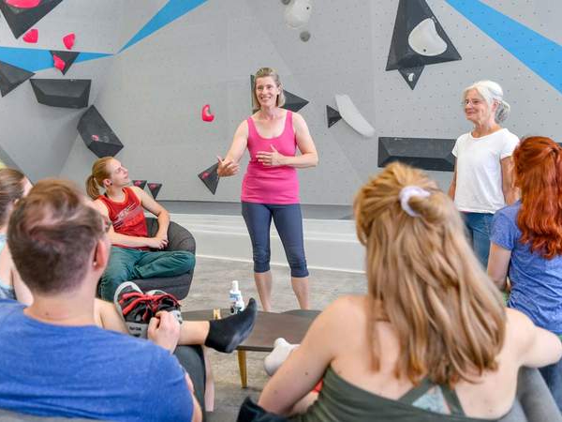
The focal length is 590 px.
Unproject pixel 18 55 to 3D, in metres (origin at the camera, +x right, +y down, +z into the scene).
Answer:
(-3.32, -1.96, 7.34)

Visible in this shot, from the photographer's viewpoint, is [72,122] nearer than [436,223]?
No

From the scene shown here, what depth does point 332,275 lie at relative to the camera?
4.56 m

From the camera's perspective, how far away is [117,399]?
3.67 feet

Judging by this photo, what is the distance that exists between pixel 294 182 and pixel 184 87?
4989 millimetres

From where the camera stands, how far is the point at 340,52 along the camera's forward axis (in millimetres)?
6668

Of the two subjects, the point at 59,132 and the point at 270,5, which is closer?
the point at 270,5

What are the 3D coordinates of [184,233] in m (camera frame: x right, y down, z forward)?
(-0.61, 0.14, 3.75)

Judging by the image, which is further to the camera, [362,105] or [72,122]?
[72,122]

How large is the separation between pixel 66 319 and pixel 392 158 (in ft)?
19.1

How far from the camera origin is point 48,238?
1.08 m

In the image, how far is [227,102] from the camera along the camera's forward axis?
7575mm

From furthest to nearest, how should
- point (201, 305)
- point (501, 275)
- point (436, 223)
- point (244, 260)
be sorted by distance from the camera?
point (244, 260) > point (201, 305) > point (501, 275) > point (436, 223)

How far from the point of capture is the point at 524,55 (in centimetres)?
576

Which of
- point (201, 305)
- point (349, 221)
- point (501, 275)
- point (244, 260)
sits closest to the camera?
point (501, 275)

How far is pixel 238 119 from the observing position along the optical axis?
24.8 ft

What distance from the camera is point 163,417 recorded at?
1.17 meters

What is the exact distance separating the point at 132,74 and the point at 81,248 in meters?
7.48

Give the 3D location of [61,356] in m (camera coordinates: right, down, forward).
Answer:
(-0.42, 0.28, 1.10)

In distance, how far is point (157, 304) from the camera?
5.58 ft

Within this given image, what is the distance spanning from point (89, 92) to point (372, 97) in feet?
13.4

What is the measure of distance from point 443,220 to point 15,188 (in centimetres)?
145

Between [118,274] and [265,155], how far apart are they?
1.03 meters
